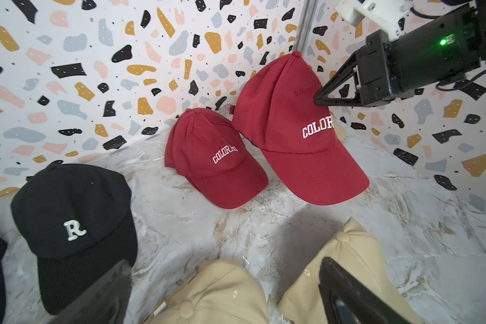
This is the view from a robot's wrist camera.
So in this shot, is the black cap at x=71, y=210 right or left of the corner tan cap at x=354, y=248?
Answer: Left
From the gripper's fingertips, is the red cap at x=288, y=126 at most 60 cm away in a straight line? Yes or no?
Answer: Yes
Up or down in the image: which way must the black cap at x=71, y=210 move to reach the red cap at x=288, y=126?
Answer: Up
